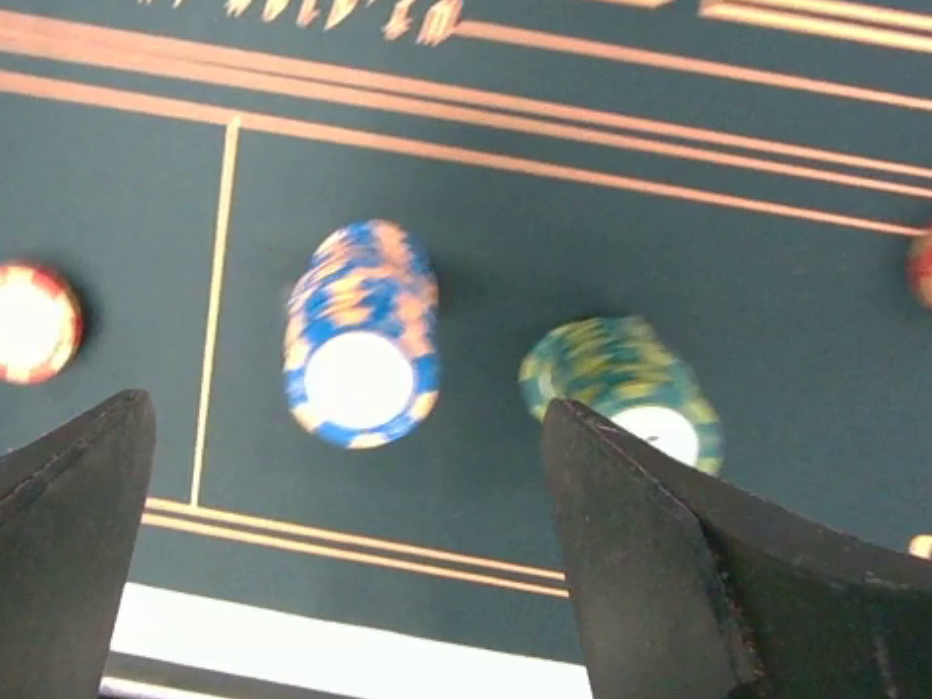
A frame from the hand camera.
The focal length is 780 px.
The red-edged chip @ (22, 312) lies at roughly 10.5 inches from the camera.
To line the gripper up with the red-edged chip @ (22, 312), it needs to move 4.5 inches to the left.
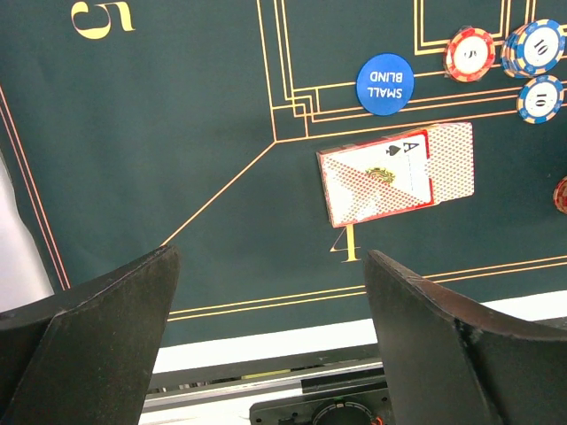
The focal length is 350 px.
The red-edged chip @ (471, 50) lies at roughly 11.0 inches from the camera.
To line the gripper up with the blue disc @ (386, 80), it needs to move 3.5 inches to the right.
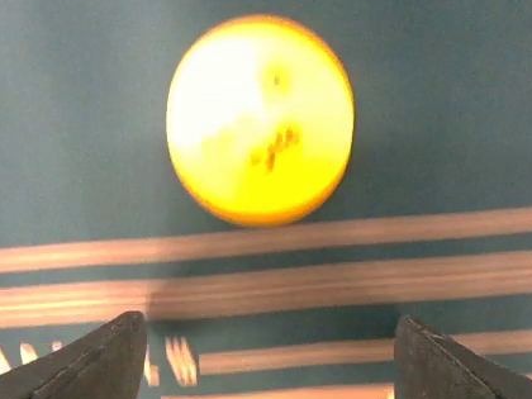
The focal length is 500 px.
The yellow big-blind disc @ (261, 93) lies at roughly 4.8 inches from the camera.
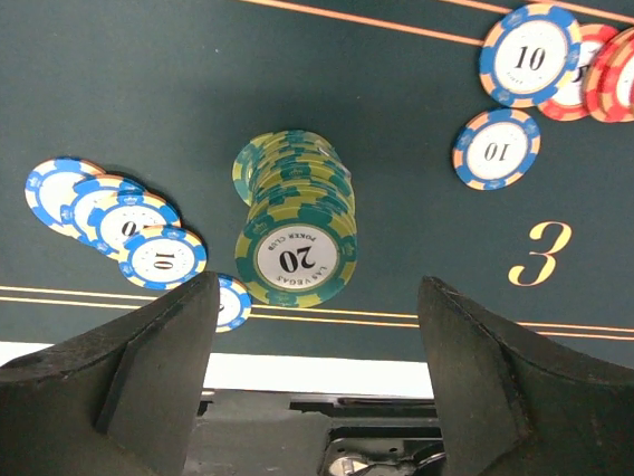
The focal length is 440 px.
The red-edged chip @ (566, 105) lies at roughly 7.5 inches from the camera.
